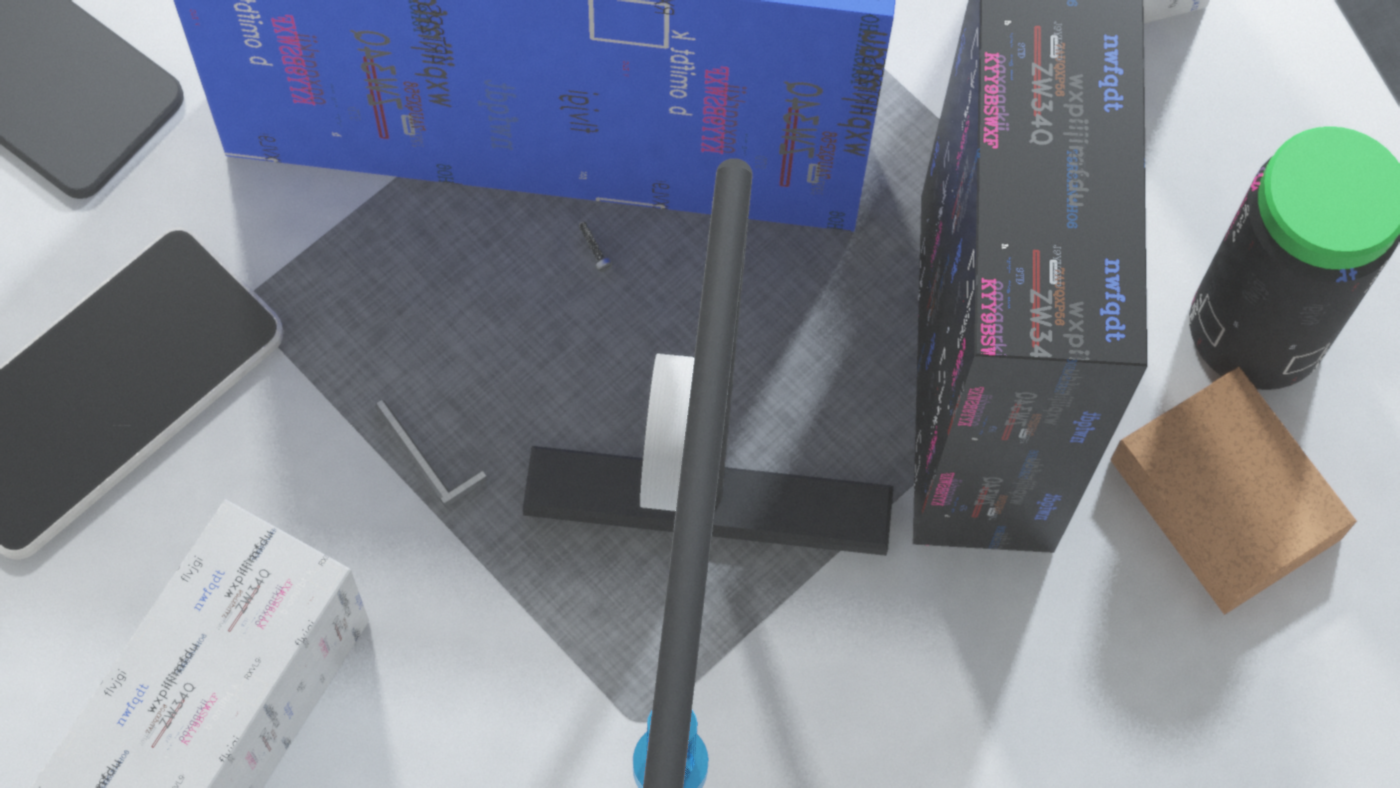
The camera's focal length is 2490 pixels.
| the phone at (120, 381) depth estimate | 110 centimetres |
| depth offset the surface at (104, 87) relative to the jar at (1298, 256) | 16 centimetres |
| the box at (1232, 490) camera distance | 108 centimetres |
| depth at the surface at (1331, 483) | 111 centimetres |
